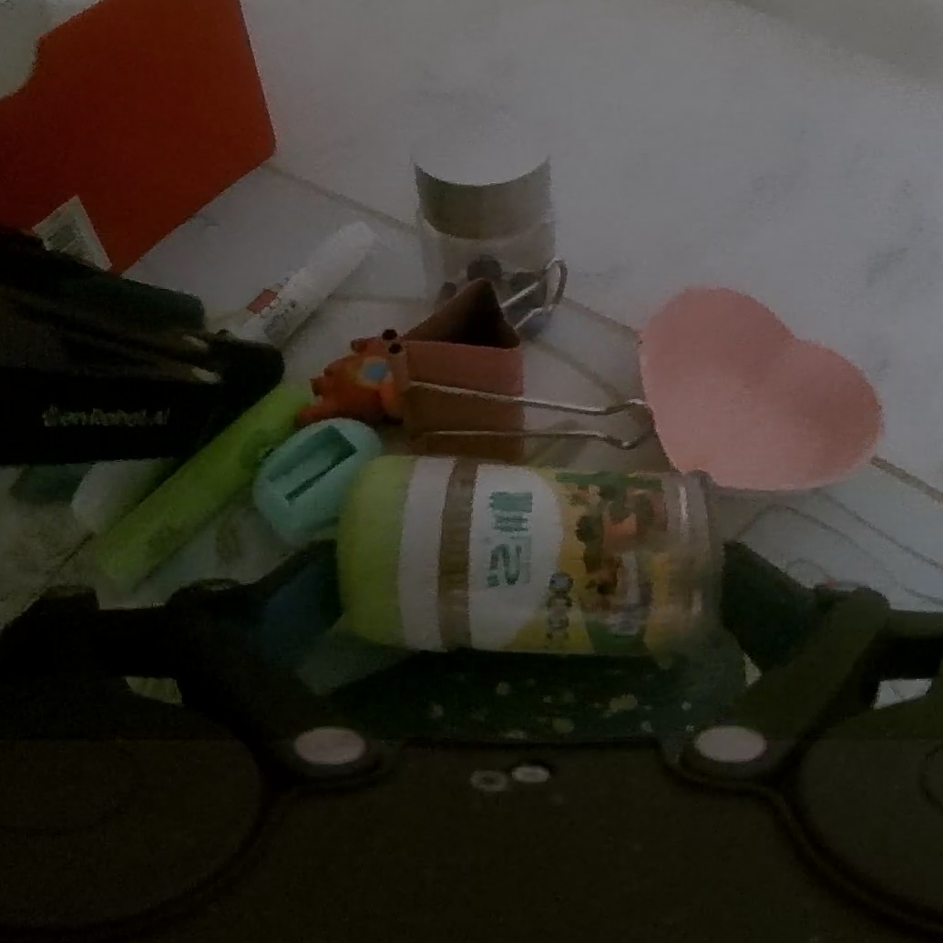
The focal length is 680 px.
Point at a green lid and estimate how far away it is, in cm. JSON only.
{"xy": [371, 554], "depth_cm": 12.7}
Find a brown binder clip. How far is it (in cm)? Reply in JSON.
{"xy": [470, 354], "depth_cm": 15.6}
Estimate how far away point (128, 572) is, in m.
0.16
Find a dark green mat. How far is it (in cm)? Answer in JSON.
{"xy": [548, 691], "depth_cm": 15.6}
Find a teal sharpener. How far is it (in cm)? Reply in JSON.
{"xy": [315, 468], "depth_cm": 17.2}
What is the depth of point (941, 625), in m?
0.08
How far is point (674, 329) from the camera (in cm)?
19.7
